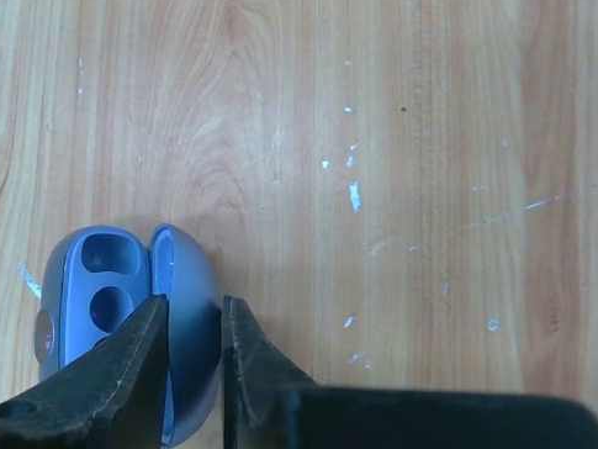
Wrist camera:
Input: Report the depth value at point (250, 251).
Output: 168 mm
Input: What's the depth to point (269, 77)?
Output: 173 mm
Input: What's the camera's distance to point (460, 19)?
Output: 171 mm
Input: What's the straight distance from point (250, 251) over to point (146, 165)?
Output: 46 mm
